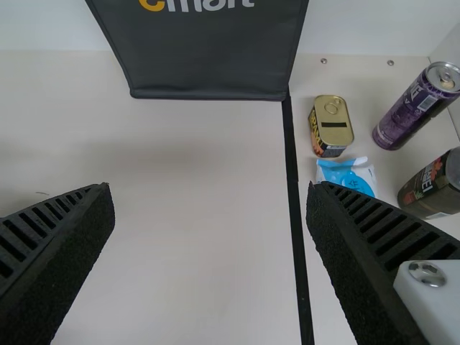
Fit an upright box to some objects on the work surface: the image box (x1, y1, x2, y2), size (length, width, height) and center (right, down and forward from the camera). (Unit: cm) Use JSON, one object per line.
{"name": "gold rectangular tin can", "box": [308, 95, 354, 157], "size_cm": [10.3, 6.1, 4.9], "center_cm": [16.8, -7.5, 48.8]}

